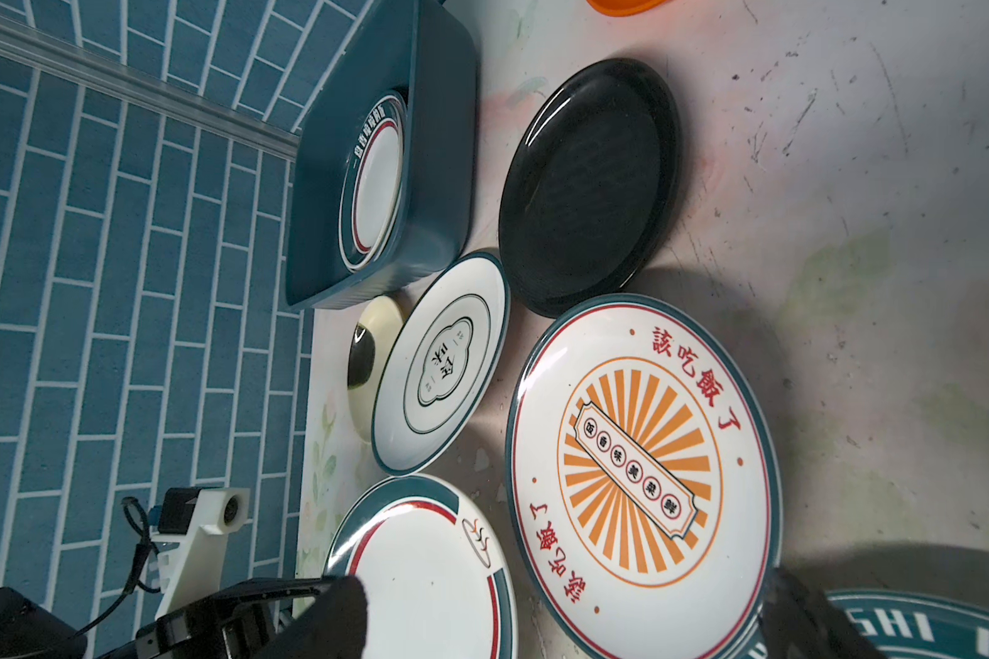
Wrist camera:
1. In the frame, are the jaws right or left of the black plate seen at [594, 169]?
left
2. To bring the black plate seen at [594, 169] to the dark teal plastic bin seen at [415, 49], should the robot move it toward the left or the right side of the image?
left
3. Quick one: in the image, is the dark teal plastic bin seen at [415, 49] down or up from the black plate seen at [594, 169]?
up
